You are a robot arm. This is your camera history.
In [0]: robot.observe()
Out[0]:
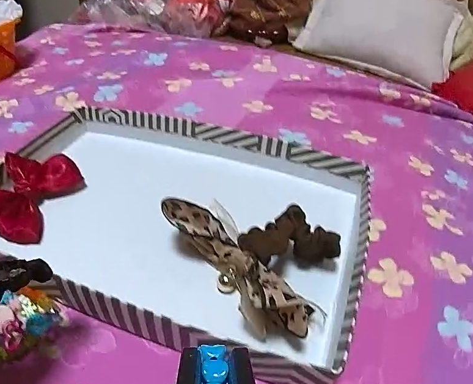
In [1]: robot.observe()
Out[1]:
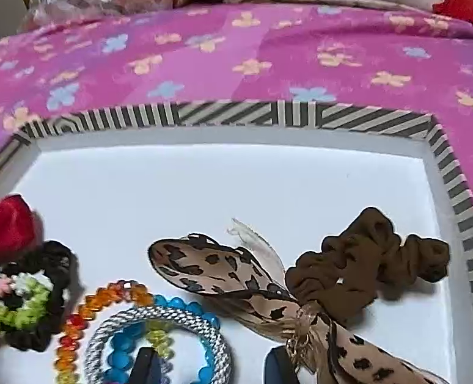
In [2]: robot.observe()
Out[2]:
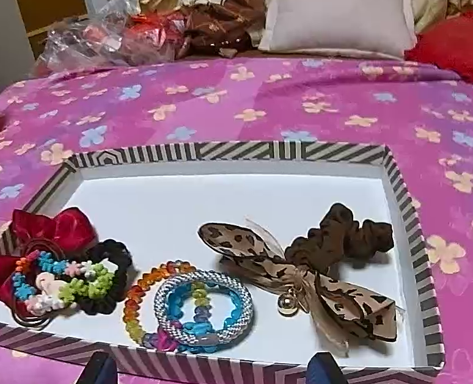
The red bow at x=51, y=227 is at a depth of 30.1 cm.
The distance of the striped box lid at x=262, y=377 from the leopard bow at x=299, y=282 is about 7.4 cm.
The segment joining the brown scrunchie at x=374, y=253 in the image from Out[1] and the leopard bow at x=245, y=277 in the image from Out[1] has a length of 5.4 cm.
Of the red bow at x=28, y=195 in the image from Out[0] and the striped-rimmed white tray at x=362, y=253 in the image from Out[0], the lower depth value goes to the striped-rimmed white tray.
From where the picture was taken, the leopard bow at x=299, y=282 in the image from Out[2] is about 23.2 cm away.
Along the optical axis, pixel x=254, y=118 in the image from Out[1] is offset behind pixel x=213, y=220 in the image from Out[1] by 4.0 cm.
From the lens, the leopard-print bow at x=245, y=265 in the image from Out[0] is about 25.8 cm away.
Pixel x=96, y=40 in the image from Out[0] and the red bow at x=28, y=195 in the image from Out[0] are 66.5 cm apart.
